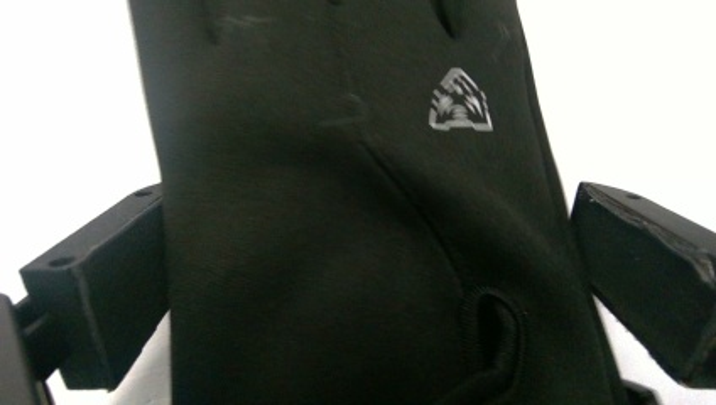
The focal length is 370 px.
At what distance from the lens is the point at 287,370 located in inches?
3.08

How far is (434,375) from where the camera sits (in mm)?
80

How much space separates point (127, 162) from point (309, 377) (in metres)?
0.079

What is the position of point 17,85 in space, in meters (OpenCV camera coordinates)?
(-0.103, -0.036, 0.110)

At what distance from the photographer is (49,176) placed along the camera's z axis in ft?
0.341

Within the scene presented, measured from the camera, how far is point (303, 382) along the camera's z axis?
0.256 feet

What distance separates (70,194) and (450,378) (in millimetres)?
111

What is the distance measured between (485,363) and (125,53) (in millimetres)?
136

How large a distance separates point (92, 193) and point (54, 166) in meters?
0.017

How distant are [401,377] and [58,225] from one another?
3.77 inches

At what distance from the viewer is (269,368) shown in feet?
0.256

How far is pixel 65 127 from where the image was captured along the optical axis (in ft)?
0.354

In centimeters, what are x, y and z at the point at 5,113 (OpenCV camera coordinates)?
(-10.4, -2.6, 10.7)

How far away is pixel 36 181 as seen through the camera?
0.339 feet

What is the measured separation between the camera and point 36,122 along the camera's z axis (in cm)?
10.8

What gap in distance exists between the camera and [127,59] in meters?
0.115

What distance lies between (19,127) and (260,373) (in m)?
0.102

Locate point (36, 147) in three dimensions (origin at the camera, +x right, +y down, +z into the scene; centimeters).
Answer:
(-9.4, -1.6, 10.6)
